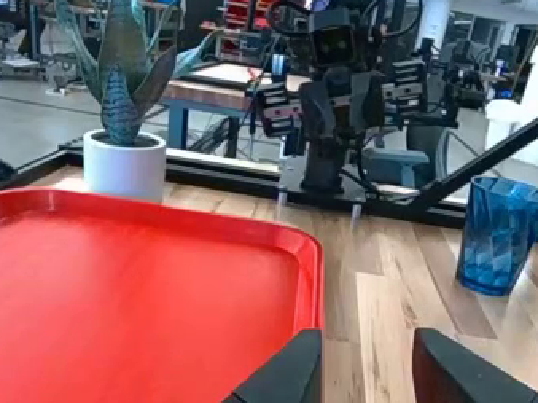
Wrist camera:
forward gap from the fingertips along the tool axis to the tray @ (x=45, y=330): 9.3 inches
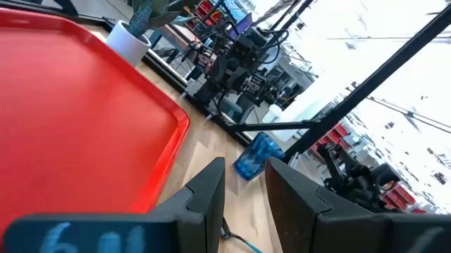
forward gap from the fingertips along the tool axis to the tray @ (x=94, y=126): 8.6 inches
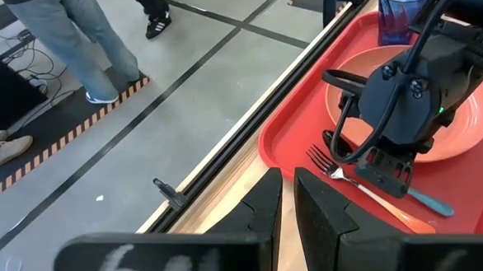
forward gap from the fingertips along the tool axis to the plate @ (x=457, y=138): 10.8 inches
